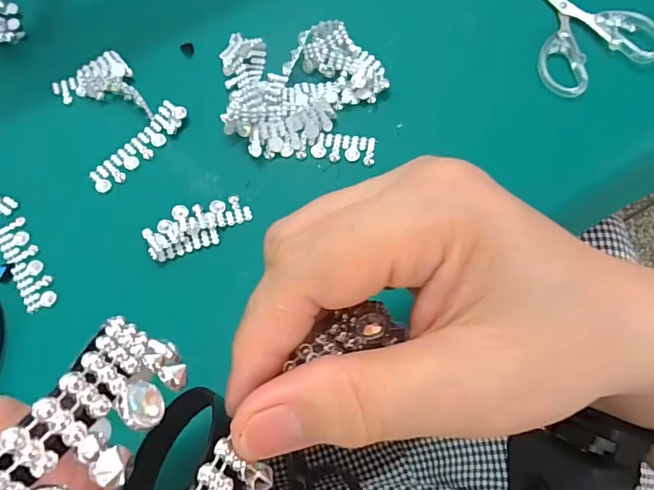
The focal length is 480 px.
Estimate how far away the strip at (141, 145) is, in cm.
33.2
